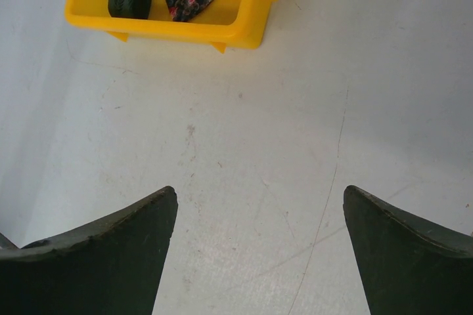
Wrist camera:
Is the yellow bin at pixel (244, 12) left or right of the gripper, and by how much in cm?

Left 1.2 cm.

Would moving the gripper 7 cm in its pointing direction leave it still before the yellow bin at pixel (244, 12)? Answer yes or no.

Yes.

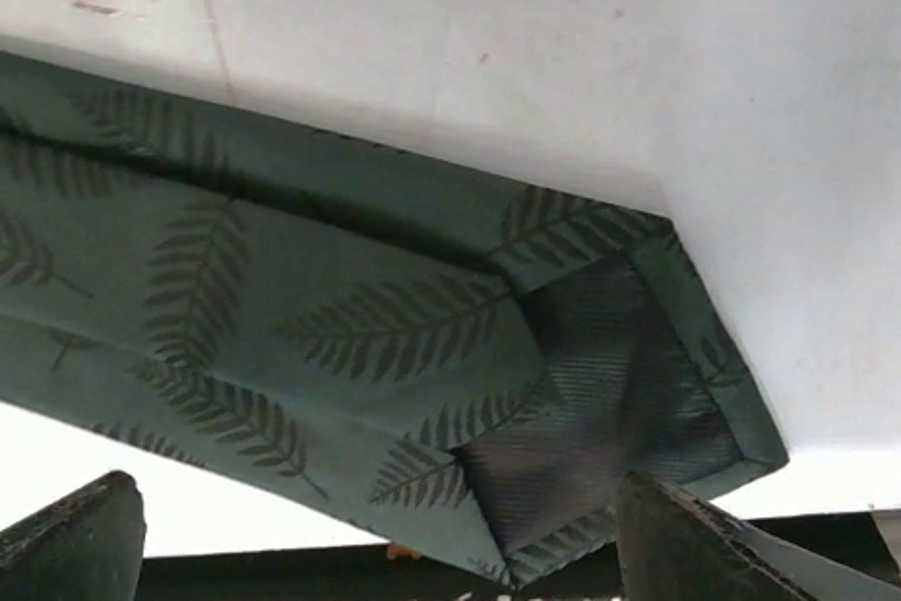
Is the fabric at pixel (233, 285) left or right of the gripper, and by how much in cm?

Left 2.4 cm.

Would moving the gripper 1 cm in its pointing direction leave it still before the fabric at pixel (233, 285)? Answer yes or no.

Yes.

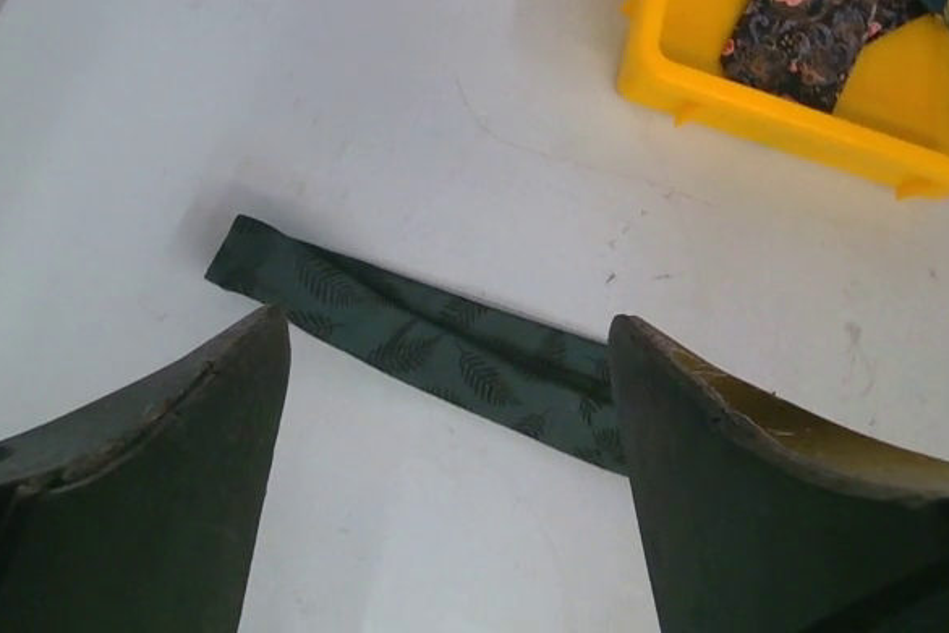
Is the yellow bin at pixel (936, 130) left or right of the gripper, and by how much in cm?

Right 31.0 cm.

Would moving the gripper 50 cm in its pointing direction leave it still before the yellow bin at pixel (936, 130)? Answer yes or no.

No.

